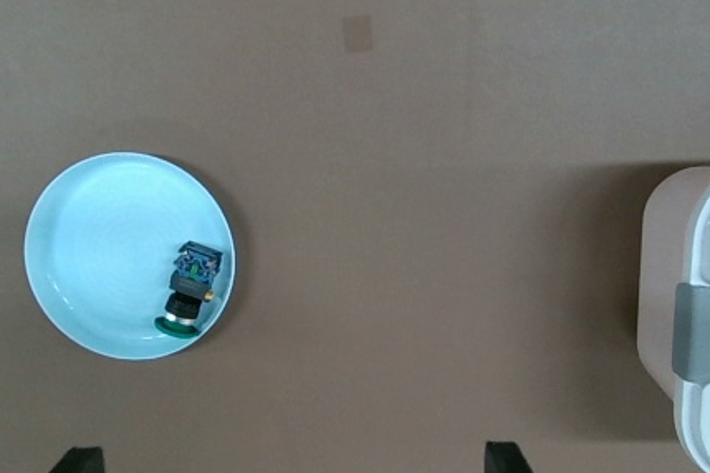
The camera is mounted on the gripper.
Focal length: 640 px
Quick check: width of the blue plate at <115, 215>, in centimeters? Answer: 18.3 centimeters
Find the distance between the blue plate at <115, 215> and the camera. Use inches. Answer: 22.3 inches
